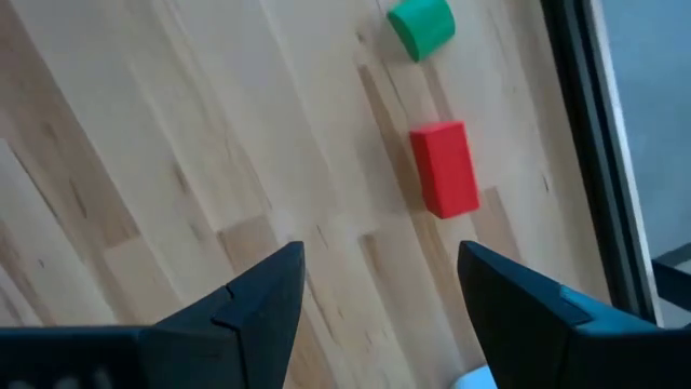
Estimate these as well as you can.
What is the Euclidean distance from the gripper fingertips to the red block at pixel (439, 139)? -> About 137 millimetres
